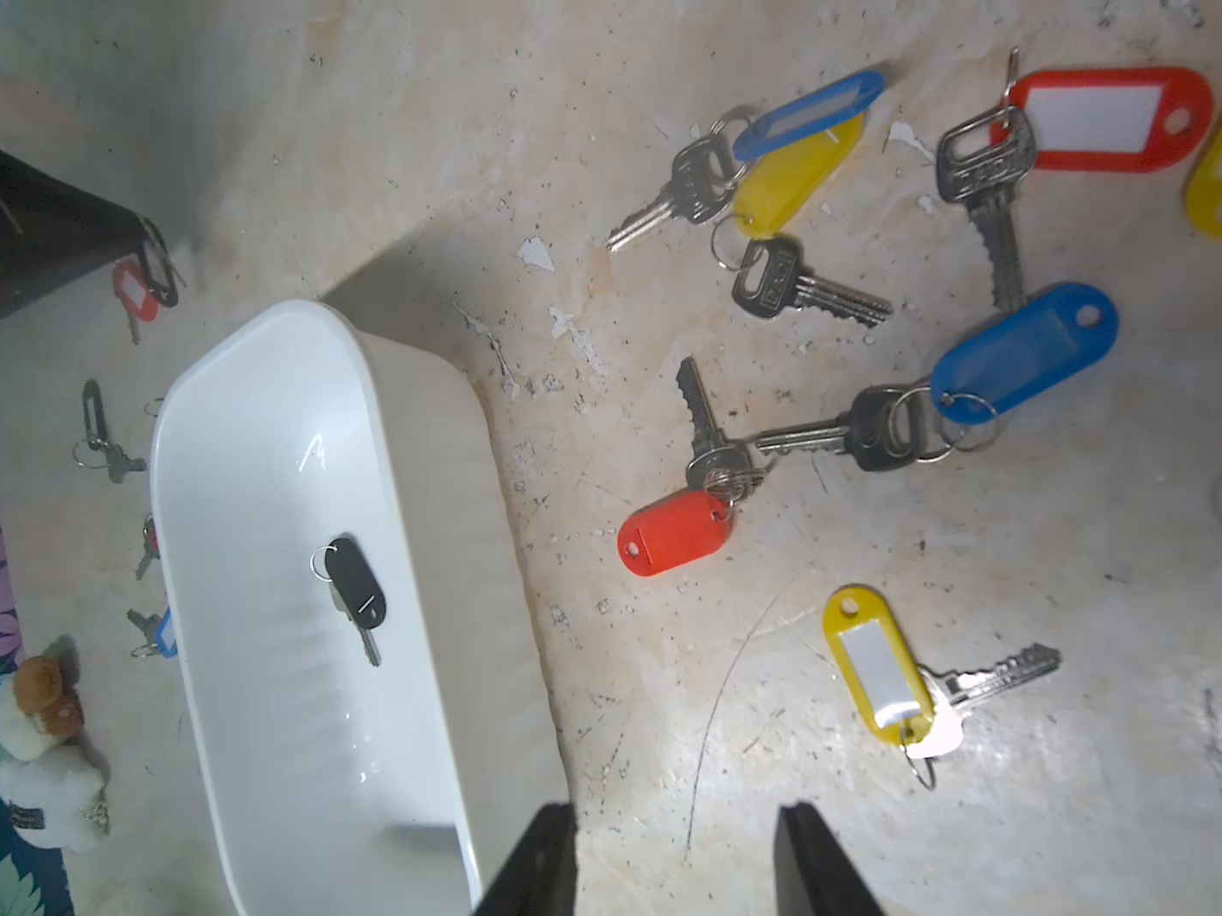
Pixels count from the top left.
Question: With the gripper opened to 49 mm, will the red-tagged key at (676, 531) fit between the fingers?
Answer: yes

